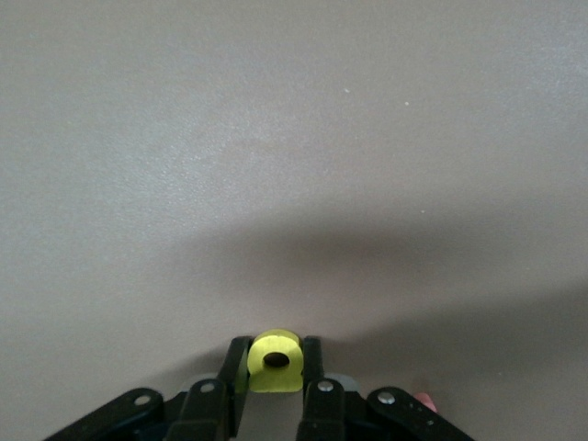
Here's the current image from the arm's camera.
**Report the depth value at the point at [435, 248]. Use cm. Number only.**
15.8

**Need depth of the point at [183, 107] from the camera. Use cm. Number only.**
15.2

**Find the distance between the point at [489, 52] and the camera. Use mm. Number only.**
153

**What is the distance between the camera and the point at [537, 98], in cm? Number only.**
15.4

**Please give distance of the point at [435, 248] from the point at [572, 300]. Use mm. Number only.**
68

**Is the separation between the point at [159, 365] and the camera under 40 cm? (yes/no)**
yes

